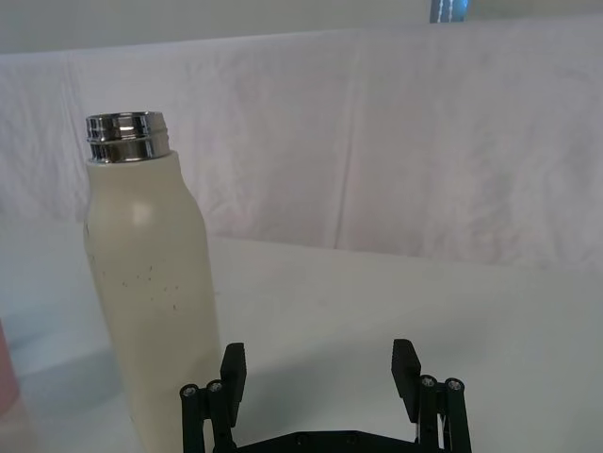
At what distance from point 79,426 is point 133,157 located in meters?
0.227

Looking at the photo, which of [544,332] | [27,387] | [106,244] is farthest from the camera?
[544,332]

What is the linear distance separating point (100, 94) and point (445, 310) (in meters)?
0.677

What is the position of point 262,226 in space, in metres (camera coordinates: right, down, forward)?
(-0.074, -0.011, 0.646)

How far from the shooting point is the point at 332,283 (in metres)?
0.467

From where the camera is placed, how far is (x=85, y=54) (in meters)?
0.652

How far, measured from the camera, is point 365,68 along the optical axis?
51.2cm

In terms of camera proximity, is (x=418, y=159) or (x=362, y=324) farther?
(x=418, y=159)

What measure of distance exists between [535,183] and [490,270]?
0.138 meters

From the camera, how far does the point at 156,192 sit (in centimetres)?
19.0

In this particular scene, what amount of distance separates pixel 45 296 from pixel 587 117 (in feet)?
2.354

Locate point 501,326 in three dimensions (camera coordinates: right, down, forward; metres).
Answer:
(0.202, 0.096, 0.378)

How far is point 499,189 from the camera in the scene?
519 millimetres

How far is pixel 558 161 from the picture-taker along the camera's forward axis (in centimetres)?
48.8

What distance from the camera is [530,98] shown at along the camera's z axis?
1.550 feet

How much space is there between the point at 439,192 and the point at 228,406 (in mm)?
474

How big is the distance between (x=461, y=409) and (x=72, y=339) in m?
0.386

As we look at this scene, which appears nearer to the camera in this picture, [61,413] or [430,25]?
[61,413]

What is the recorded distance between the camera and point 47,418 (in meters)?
0.289

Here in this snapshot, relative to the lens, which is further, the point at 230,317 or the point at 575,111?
the point at 575,111

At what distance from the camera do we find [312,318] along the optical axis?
399mm

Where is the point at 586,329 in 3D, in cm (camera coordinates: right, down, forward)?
(28.4, 9.8, 37.0)

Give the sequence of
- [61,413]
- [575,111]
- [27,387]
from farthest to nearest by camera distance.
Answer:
1. [575,111]
2. [27,387]
3. [61,413]
